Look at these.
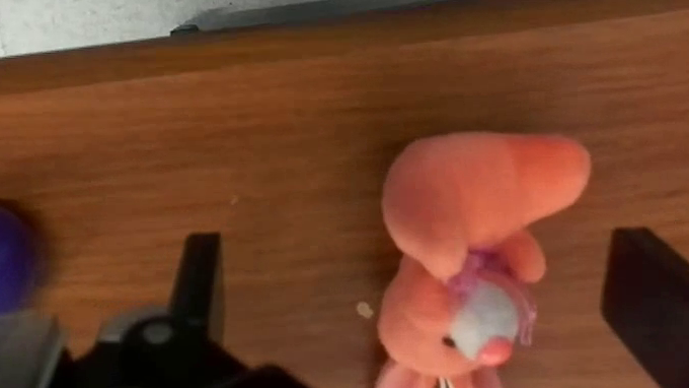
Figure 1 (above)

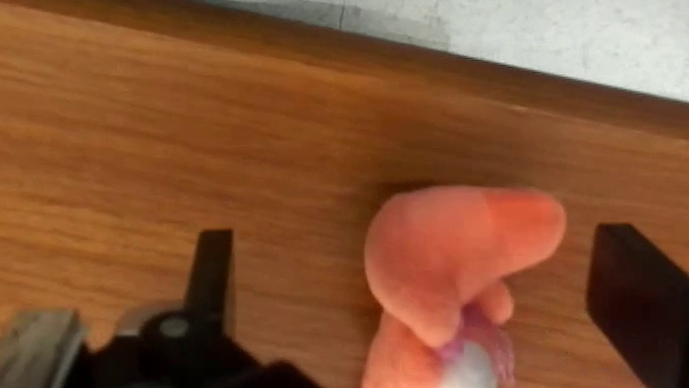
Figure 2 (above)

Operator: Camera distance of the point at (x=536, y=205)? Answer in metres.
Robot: 0.191 m
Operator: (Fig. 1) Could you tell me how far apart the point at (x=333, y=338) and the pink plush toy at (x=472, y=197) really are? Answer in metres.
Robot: 0.078 m
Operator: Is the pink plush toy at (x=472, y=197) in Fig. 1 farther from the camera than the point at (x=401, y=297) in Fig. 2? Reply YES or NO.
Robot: NO
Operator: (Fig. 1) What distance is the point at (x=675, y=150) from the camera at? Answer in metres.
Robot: 0.208 m
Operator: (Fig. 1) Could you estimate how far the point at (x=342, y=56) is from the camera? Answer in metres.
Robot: 0.196 m
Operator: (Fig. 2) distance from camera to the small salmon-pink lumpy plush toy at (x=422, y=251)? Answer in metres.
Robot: 0.191 m
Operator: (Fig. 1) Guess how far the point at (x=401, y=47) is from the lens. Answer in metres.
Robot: 0.197 m
